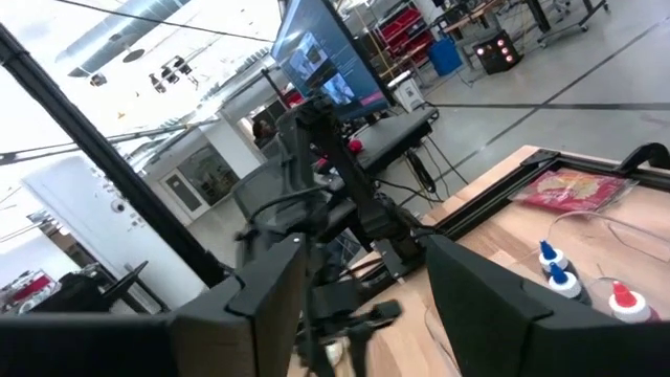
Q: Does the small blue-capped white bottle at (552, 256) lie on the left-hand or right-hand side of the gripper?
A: right
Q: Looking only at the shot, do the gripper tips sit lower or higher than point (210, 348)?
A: Higher.
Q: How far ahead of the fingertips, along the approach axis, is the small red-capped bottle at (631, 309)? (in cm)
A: 15.8
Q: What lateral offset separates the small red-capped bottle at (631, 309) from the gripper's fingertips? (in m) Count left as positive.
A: -0.261
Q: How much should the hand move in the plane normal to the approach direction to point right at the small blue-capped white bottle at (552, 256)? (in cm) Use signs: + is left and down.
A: (-25.0, 16.3)
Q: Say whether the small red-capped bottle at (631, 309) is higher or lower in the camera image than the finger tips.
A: Lower.
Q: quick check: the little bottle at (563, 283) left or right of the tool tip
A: right
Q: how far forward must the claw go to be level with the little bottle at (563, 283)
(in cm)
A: 21.9
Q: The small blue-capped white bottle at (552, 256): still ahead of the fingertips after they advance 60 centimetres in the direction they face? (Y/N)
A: N.
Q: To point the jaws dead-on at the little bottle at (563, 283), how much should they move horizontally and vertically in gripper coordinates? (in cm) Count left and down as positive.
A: (-24.1, 17.3)
